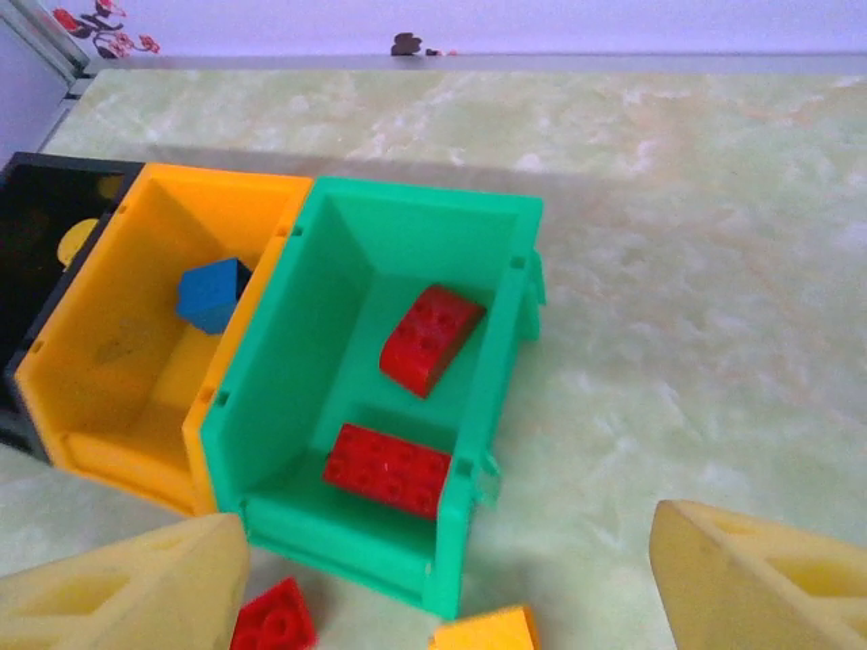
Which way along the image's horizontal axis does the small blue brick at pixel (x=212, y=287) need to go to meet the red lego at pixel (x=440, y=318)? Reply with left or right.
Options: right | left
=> right
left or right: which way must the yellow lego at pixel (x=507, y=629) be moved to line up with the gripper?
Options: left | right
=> left
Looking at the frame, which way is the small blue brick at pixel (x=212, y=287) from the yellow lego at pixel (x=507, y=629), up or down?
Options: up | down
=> up
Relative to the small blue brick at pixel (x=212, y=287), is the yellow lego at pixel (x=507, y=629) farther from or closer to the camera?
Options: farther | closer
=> closer
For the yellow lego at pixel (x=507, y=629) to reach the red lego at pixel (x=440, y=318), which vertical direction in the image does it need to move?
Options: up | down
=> up
